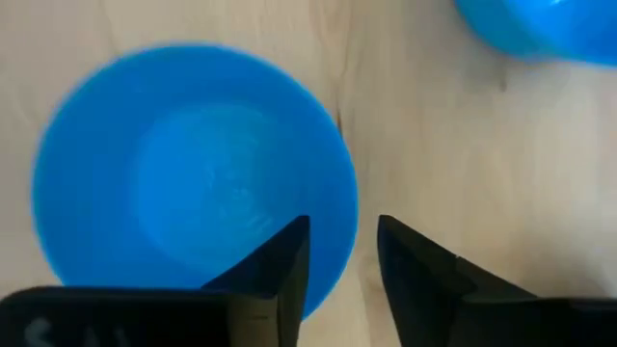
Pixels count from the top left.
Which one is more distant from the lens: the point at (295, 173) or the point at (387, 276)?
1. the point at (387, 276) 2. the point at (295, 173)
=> 2
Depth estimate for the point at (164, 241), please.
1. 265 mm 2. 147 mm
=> 2
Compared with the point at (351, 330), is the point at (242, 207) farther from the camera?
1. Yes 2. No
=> 2
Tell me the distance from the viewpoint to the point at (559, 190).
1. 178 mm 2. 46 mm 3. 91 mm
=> 1
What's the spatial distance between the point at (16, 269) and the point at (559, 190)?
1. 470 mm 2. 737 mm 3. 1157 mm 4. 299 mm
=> 4
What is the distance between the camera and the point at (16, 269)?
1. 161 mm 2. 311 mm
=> 1
